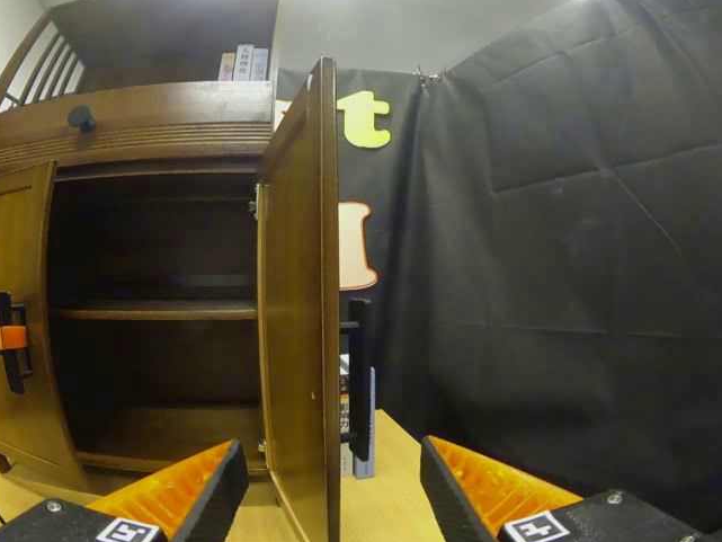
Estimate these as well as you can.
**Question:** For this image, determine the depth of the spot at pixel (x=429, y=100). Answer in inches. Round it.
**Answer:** 38 in

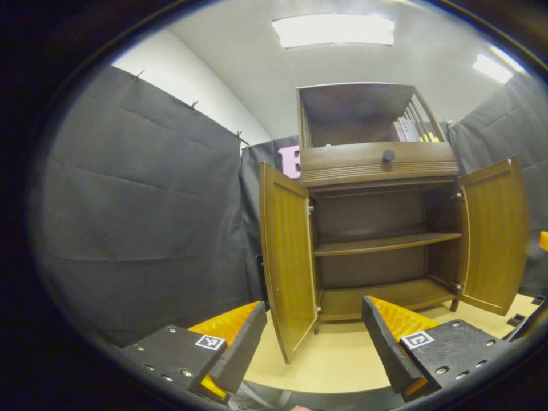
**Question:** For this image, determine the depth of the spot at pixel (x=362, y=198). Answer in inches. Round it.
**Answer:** 31 in

